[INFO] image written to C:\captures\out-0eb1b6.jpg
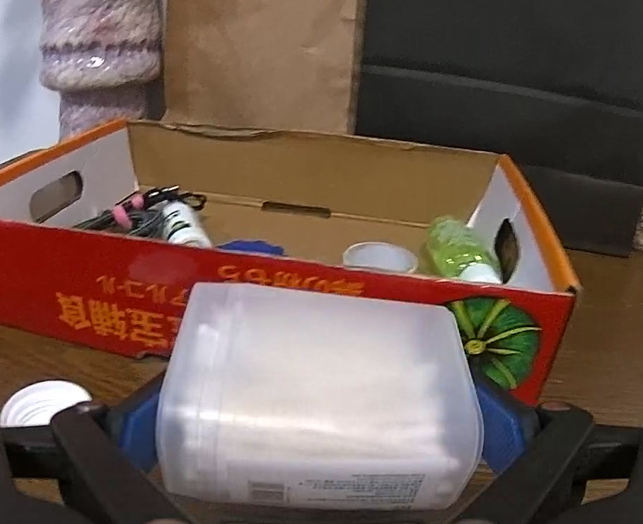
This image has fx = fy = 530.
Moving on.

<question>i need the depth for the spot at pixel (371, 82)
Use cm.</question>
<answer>40.8 cm.</answer>
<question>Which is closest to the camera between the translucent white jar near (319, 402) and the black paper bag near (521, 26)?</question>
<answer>The translucent white jar.</answer>
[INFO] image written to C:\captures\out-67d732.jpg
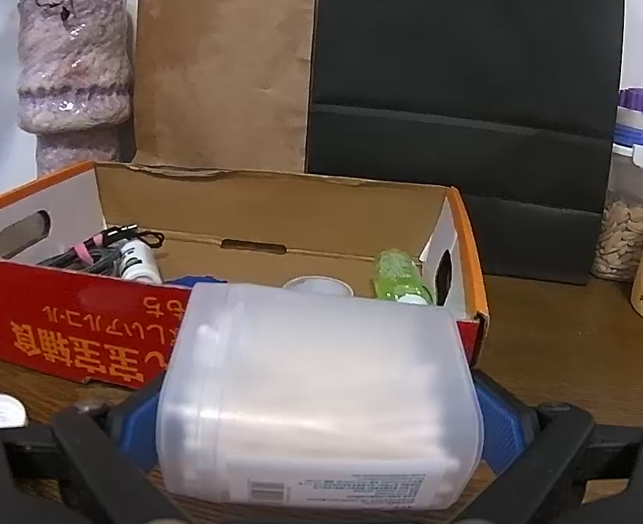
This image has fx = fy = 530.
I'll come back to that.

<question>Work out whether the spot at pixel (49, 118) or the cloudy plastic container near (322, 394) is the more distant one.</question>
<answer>The spot at pixel (49, 118).</answer>
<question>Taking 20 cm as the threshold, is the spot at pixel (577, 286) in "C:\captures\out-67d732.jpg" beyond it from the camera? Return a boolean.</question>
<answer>True</answer>
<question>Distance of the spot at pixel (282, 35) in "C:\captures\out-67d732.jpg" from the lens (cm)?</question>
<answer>46.1 cm.</answer>
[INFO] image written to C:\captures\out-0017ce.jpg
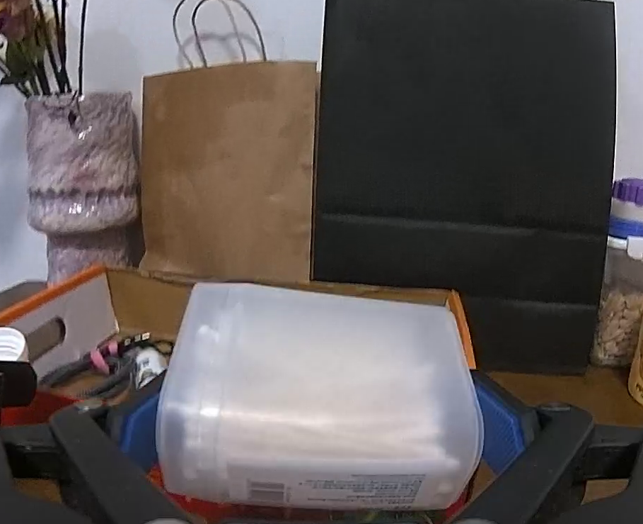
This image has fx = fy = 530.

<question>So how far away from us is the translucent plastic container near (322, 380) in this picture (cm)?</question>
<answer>12.3 cm.</answer>
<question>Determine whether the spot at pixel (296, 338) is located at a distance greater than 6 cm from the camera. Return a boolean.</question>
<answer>True</answer>
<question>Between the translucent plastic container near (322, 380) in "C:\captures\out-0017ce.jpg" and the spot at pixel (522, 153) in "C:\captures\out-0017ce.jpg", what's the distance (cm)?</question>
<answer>34.5 cm.</answer>
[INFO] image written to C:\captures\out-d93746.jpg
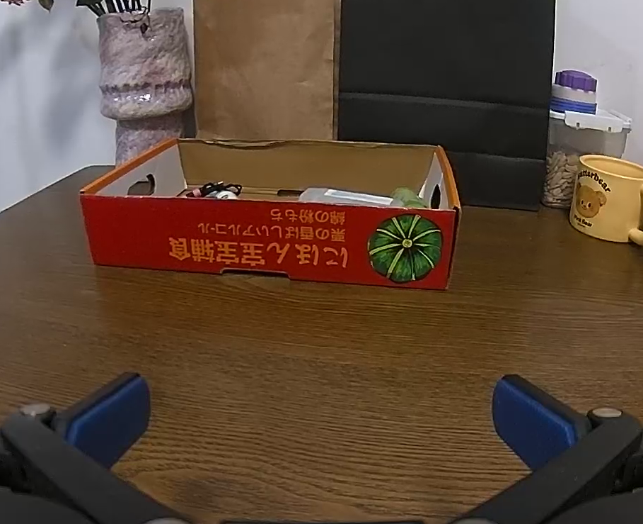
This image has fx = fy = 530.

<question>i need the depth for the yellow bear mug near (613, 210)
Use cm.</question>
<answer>51.3 cm.</answer>
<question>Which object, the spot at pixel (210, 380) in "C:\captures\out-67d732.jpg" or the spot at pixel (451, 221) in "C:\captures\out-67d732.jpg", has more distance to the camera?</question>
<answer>The spot at pixel (451, 221) in "C:\captures\out-67d732.jpg".</answer>
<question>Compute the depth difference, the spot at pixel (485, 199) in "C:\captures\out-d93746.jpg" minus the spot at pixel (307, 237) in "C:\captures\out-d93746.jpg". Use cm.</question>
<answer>20.1 cm.</answer>
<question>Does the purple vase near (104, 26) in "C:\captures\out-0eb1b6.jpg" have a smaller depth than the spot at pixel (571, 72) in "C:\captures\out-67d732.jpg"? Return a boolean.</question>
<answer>False</answer>
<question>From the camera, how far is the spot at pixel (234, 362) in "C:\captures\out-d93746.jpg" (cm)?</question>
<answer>33.9 cm.</answer>
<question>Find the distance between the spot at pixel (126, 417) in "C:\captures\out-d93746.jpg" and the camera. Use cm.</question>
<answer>11.5 cm.</answer>
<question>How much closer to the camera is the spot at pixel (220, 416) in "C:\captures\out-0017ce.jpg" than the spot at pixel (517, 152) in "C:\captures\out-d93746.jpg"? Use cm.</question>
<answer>48.2 cm.</answer>
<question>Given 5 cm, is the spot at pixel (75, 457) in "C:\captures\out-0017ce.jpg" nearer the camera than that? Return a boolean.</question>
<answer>False</answer>
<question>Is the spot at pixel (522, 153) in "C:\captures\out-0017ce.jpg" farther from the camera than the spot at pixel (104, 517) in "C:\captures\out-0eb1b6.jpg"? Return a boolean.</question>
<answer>True</answer>
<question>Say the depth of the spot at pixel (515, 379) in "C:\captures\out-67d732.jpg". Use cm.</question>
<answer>29.0 cm.</answer>
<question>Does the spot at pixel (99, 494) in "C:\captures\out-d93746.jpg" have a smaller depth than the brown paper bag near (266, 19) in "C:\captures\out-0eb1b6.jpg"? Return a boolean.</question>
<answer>True</answer>
